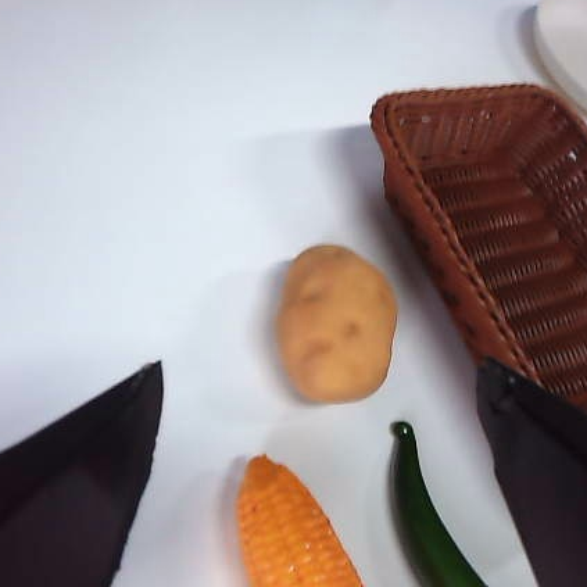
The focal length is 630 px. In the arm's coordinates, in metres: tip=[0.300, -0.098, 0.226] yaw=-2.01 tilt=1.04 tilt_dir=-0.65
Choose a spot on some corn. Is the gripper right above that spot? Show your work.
Corn: pixel (289, 540)
Where the gripper would land: (167, 575)
Gap right in the picture ~ 0.044 m
Gap up in the picture ~ 0.007 m
Picture right, in the arm's axes = (cos(yaw), sin(yaw)) = (cos(-2.01), sin(-2.01)) = (-0.425, -0.905)
Picture up, in the arm's axes = (-sin(yaw), cos(yaw)) = (0.905, -0.425)
Move = gap right * picture right + gap up * picture up = 0.044 * (-0.425, -0.905) + 0.007 * (0.905, -0.425) = (-0.012, -0.043) m
New position = tip + move = (0.300, -0.098) + (-0.012, -0.043) = (0.288, -0.141) m
Distance to move = sqrt((-0.012)**2 + (-0.043)**2) = 0.045 m
Lined up (within 0.02 m)? 0.045 >= 0.02, so no
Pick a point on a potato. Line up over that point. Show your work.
Potato: pixel (337, 325)
Where the gripper would land: (167, 575)
Gap right in the picture ~ 0.058 m
Gap up in the picture ~ 0.104 m
Picture right, in the arm's axes = (cos(yaw), sin(yaw)) = (cos(-2.01), sin(-2.01)) = (-0.425, -0.905)
Picture up, in the arm's axes = (-sin(yaw), cos(yaw)) = (0.905, -0.425)
Move = gap right * picture right + gap up * picture up = 0.058 * (-0.425, -0.905) + 0.104 * (0.905, -0.425) = (0.069, -0.097) m
New position = tip + move = (0.300, -0.098) + (0.069, -0.097) = (0.369, -0.195) m
Distance to move = sqrt(0.069**2 + (-0.097)**2) = 0.119 m
Lined up already (within 0.02 m)? 0.119 >= 0.02, so no
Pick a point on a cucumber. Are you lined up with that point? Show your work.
Cucumber: pixel (428, 526)
Where the gripper would land: (167, 575)
Gap right in the picture ~ 0.121 m
Gap up in the picture ~ 0.024 m
Picture right, in the arm's axes = (cos(yaw), sin(yaw)) = (cos(-2.01), sin(-2.01)) = (-0.425, -0.905)
Picture up, in the arm's axes = (-sin(yaw), cos(yaw)) = (0.905, -0.425)
Move = gap right * picture right + gap up * picture up = 0.121 * (-0.425, -0.905) + 0.024 * (0.905, -0.425) = (-0.030, -0.120) m
New position = tip + move = (0.300, -0.098) + (-0.030, -0.120) = (0.270, -0.218) m
Distance to move = sqrt((-0.030)**2 + (-0.120)**2) = 0.124 m
Lined up (within 0.02 m)? 0.124 >= 0.02, so no
